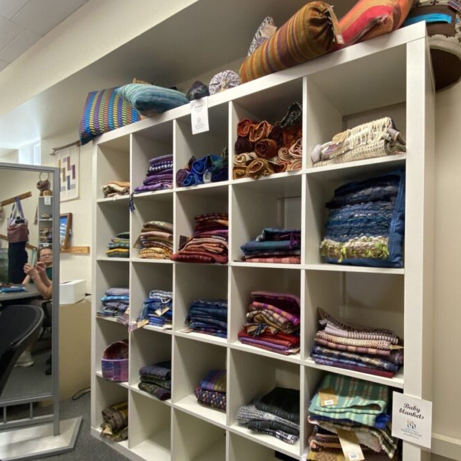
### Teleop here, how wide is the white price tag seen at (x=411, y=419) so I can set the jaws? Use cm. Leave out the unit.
11.8

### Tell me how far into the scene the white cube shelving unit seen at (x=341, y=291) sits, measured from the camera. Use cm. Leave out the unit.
135.7

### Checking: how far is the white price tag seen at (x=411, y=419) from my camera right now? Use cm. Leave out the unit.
95.6

